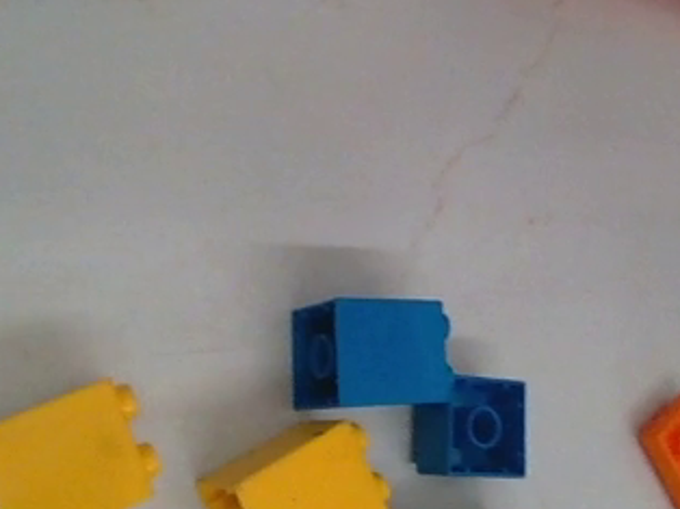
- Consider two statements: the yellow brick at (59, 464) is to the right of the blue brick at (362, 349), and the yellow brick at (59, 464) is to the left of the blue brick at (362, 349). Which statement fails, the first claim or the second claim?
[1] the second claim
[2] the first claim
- 2
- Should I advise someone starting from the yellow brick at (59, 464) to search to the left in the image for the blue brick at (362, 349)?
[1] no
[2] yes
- 1
